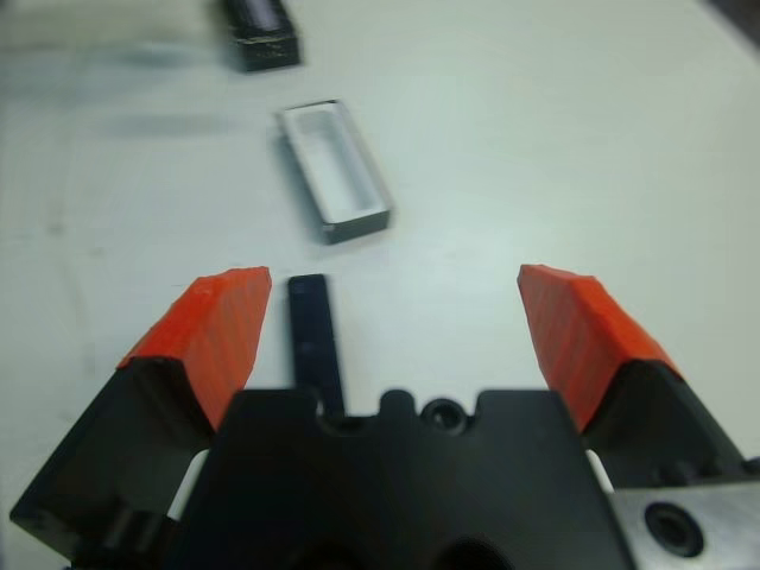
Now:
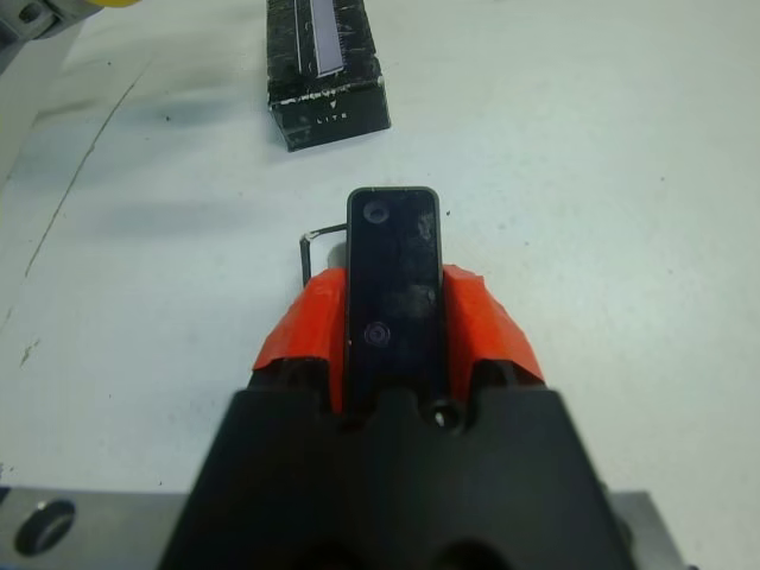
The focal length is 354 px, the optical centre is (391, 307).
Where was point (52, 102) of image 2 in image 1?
[18, 36]
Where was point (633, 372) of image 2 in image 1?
[435, 174]
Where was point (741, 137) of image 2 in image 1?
[479, 80]
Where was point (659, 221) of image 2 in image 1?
[444, 116]
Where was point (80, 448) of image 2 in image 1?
[152, 236]
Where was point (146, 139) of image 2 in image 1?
[127, 63]
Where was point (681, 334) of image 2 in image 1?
[452, 160]
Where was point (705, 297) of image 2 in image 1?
[462, 146]
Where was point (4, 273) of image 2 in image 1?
[30, 152]
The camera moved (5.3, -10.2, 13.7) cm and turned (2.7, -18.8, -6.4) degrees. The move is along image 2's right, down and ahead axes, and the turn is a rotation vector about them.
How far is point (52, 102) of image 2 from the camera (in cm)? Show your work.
Same point in image 1: (18, 36)
Lens distortion: too large to triangulate
Estimated depth ≈ 24.0 cm
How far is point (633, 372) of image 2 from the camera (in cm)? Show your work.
Same point in image 1: (435, 174)
Lens distortion: small
Corrected for the turn = (435, 174) rotated by (-2.7, 18.8, 6.4) degrees = (576, 193)
Shift in y = 193 − 372 = -179 px
Pixels from centre = 193 − 307 = -114 px
Depth = (focal length × move down − pixels from centre × move ahead) / shift = (354 × (-10.2) − (-114) × 13.7) / (-179) = (-3610.8 − (-1561.8)) / (-179) = -2049 / (-179) = 11.4 cm
